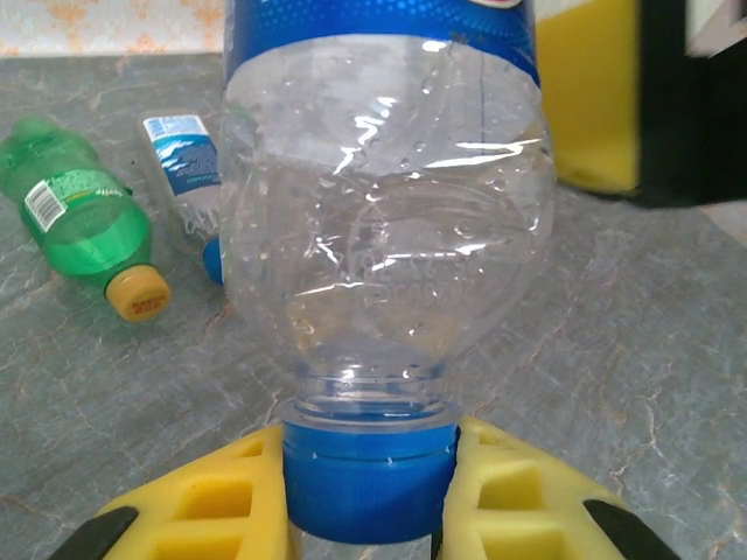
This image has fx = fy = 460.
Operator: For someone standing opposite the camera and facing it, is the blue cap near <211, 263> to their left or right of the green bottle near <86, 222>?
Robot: left
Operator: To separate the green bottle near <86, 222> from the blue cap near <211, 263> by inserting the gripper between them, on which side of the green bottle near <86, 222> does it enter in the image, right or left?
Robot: right
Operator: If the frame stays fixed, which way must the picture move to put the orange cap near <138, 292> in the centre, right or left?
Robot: right
